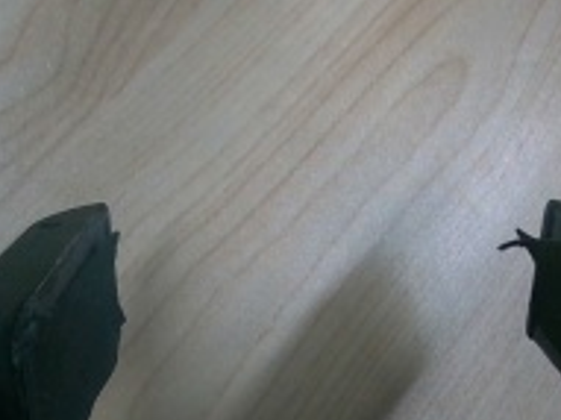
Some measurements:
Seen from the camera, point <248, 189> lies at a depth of 124 millimetres.
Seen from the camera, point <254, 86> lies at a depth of 128 millimetres.
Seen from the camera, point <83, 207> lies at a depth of 110 millimetres.
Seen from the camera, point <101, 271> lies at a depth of 94 millimetres.
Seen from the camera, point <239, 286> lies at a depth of 120 millimetres.
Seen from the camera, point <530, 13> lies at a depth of 144 millimetres.
